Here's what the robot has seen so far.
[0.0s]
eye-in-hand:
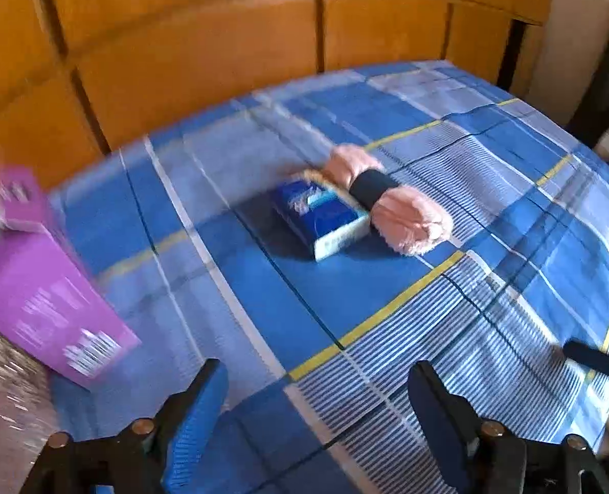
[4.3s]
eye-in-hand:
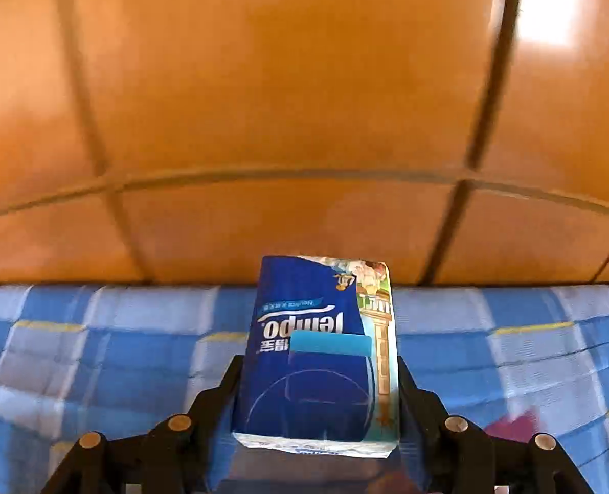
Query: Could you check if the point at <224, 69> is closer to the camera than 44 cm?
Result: yep
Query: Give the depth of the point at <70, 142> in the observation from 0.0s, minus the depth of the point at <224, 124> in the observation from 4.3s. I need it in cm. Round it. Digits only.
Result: 8
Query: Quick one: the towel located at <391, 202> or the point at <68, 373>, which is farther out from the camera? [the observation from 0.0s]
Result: towel located at <391, 202>
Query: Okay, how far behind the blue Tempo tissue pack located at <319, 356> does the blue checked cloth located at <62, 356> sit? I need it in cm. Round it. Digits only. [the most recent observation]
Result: 20
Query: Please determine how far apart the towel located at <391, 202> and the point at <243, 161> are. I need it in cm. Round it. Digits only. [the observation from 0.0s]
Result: 17
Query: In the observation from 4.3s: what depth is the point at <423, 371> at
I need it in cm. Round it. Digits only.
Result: 30
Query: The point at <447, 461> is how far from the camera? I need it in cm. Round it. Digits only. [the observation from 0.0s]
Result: 7
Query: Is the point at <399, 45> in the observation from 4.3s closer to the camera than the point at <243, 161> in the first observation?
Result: yep
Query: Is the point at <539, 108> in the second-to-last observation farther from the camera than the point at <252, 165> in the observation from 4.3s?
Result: yep
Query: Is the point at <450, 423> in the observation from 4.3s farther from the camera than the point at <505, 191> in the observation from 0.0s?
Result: nope
